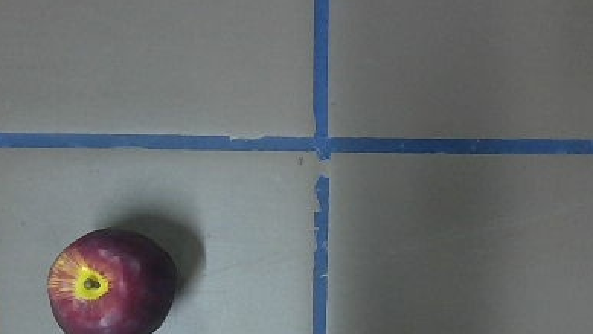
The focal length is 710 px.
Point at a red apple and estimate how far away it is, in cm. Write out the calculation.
Position in the image: (112, 281)
Edge pixels: (48, 288), (176, 288)
Apparent size = 176 - 48 = 128 px
True size ~ 7.8 cm
Distance from the camera = focal length * true size / apparent size = 710 * 7.8 / 128 = 43.3 cm
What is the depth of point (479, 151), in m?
0.48
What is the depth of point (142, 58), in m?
0.48
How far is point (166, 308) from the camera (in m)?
0.45
